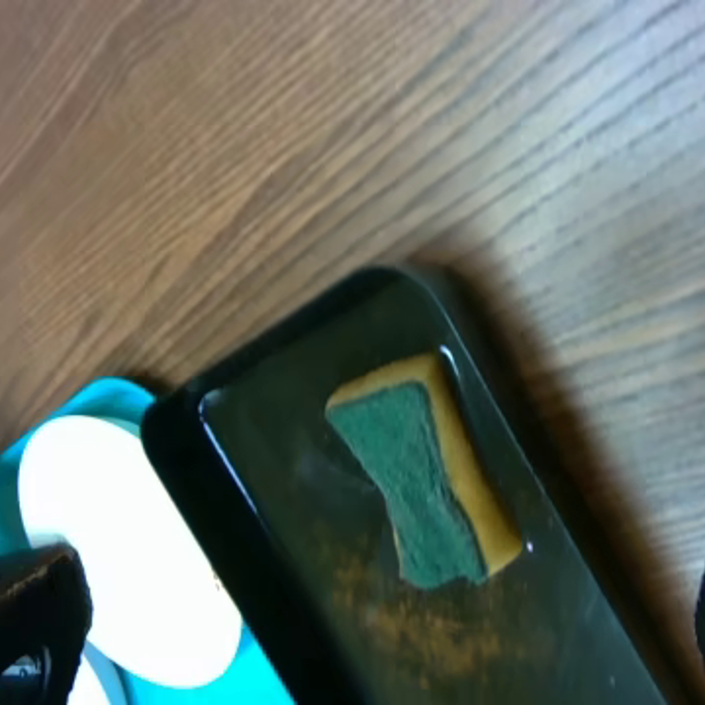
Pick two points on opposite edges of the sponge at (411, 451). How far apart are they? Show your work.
Real size ≈ 9.4 cm
Edge pixels: (374, 370), (468, 577)
Apparent size = √((468 − 374)² + (577 − 370)²) = 227 px
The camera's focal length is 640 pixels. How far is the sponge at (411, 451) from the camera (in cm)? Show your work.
Distance = focal length × real size / apparent size = 640 × 9.4 / 227 = 26.5 cm
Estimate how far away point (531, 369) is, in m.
0.256
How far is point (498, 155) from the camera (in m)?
0.237
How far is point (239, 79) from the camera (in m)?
0.277
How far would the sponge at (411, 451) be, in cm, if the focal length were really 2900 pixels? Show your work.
Distance = focal length × real size / apparent size = 2900 × 9.4 / 227 = 120.1 cm
